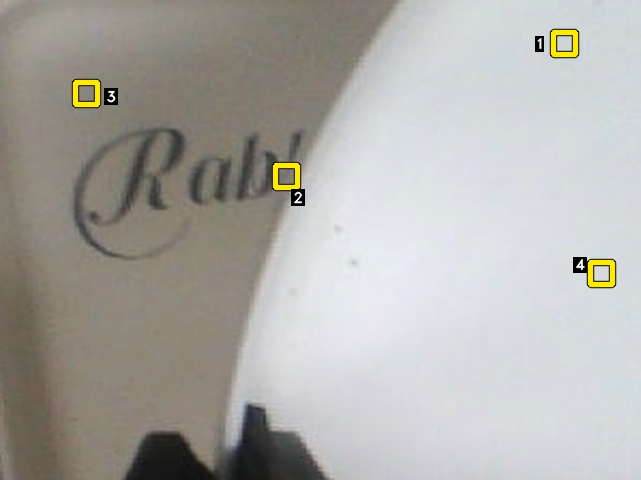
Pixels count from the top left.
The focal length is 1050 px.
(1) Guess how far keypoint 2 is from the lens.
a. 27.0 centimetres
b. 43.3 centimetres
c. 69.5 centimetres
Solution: a.
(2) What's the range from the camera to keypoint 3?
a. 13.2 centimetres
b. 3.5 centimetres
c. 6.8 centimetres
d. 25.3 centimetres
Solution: d.
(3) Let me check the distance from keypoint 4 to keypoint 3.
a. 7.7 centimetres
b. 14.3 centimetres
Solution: b.
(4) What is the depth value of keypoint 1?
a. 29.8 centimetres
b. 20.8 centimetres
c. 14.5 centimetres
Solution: c.
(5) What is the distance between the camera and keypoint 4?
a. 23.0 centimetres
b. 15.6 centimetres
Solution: b.
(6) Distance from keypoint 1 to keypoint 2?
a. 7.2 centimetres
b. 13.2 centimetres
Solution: b.
